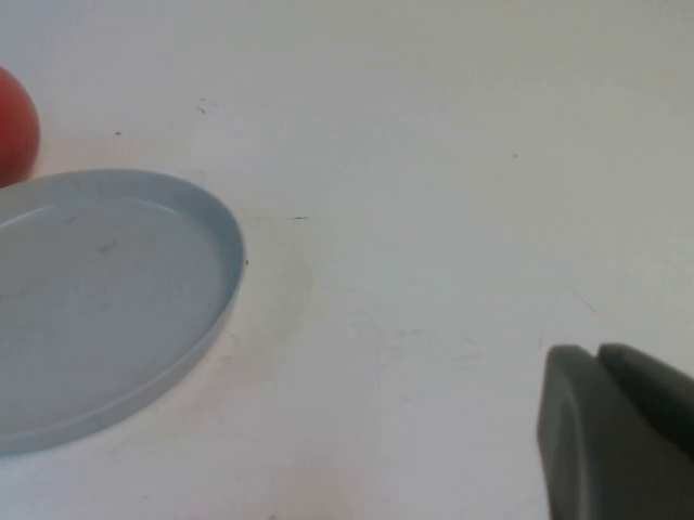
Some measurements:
[request] Depth reading at the grey-blue plate located at (222, 255)?
[reply] Approximately 33.5 cm
[request] Depth reading at the surface at (551, 73)?
[reply] Approximately 49.2 cm
[request] Depth reading at the surface at (572, 275)?
[reply] Approximately 32.8 cm
[request] Depth reading at the surface at (512, 397)?
[reply] Approximately 27.3 cm
